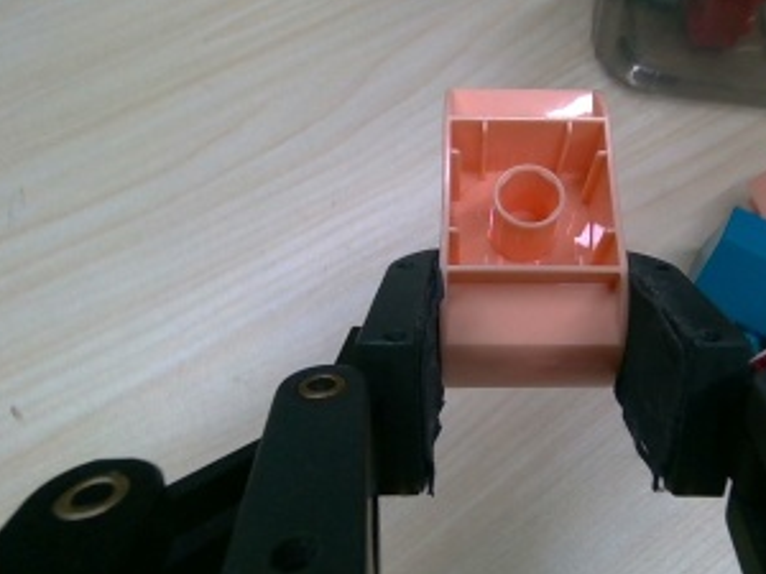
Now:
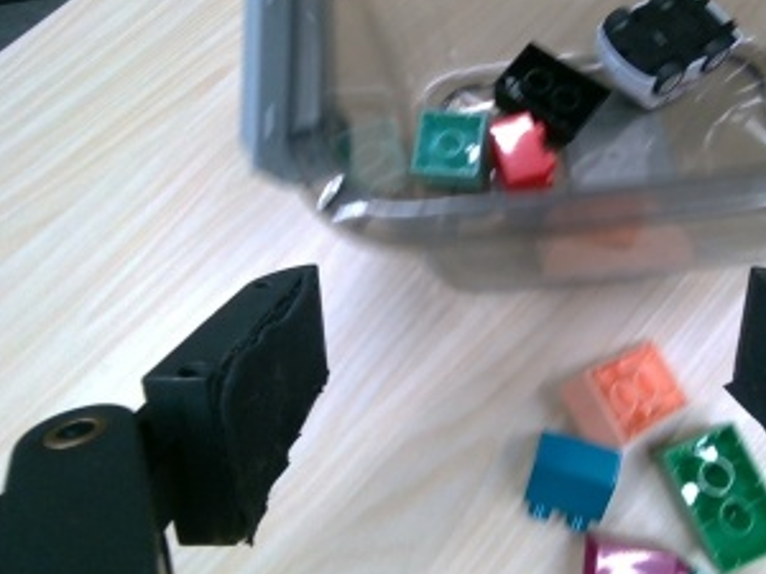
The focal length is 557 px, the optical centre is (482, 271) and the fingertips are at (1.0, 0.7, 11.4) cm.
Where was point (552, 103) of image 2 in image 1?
out of view
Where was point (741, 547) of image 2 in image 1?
out of view
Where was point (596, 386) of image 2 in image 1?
out of view
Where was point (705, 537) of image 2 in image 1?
out of view
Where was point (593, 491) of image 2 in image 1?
out of view
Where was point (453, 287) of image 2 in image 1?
[620, 86]
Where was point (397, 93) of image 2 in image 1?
out of view
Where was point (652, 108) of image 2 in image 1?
out of view
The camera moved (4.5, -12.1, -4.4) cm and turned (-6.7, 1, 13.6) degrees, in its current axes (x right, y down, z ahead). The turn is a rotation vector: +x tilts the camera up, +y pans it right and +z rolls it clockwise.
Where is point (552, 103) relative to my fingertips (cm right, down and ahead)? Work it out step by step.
In image 1: out of view, so can't triangulate
Estimated depth ≈ 26.6 cm
Right of the camera = (x - centre x) × depth / focal length = (552 - 482) × 26.6 / 557 = 3.3 cm
Down from the camera = (y - centre y) × depth / focal length = (103 - 271) × 26.6 / 557 = -8.0 cm
From the fingertips = (right, down, depth) - fingertips = (3.3, -8.0, 26.6) - (1.0, 0.7, 11.4) = (2.3, -8.7, 15.2) cm
Between the fingers? no
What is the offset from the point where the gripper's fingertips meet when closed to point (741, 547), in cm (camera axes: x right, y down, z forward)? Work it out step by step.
In image 1: out of view, so can't triangulate
Estimated depth ≈ 20.9 cm
Right of the camera ≈ 9.9 cm
Down from the camera ≈ 10.5 cm
From the fingertips = (right, down, depth) - fingertips = (9.9, 10.5, 20.9) - (1.0, 0.7, 11.4) = (8.9, 9.8, 9.5) cm
Between the fingers? no
